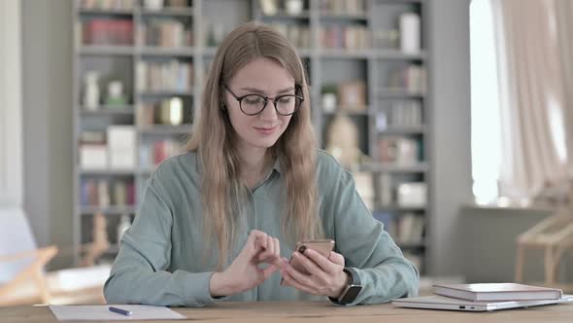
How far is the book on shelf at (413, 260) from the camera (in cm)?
885.2
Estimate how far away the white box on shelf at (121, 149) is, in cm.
821.9
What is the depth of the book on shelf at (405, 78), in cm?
877.3
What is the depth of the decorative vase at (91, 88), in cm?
818.0
